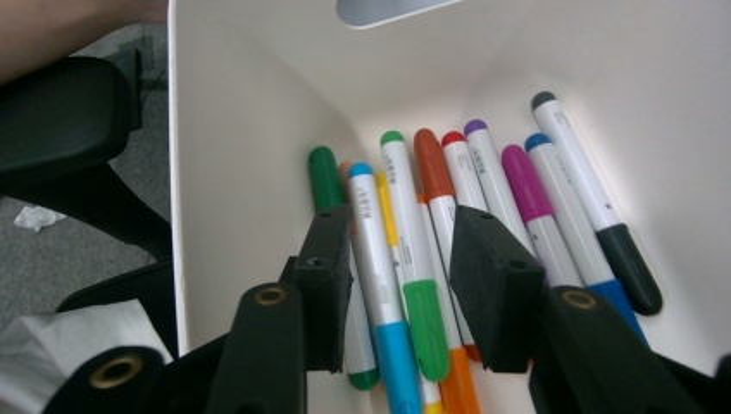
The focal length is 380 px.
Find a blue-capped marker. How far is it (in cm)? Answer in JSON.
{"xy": [393, 349], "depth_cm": 18.5}
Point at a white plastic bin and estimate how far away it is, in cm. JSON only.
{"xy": [293, 81], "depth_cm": 17.7}
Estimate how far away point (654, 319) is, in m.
0.188
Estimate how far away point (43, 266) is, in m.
1.023
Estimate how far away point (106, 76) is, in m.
0.266
